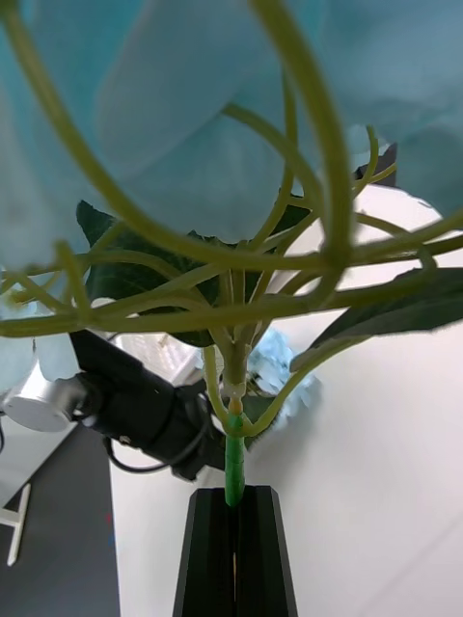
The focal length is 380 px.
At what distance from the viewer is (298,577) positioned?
14.85 inches

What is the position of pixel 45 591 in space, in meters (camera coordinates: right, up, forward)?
(-0.958, -1.495, 1.988)

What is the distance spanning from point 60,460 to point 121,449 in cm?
236.1

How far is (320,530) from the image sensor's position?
38.7 cm

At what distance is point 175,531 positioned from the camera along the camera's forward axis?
530 mm

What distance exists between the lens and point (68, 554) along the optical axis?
2022mm

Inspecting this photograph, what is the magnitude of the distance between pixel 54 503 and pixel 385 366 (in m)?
2.677

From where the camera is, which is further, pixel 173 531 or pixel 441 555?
pixel 173 531

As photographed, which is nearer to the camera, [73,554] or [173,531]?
[173,531]

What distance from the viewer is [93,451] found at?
2462 mm

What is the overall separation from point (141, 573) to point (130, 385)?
319 millimetres

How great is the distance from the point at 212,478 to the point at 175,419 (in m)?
0.160

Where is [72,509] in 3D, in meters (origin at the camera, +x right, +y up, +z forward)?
(-0.919, -1.196, 2.246)

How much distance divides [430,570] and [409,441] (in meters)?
0.107

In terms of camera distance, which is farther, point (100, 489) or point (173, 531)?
point (100, 489)

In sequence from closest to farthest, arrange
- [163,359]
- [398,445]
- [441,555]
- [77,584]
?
[441,555] < [398,445] < [163,359] < [77,584]

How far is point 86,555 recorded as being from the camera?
6.262 feet

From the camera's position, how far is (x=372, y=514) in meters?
0.360

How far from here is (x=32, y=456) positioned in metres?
2.813

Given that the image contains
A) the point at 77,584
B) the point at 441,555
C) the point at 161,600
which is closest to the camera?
the point at 441,555

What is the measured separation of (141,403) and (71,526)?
2.226m

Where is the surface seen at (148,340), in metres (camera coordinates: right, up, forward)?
(-0.174, -0.069, 0.844)

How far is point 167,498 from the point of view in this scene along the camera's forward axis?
57.9 cm
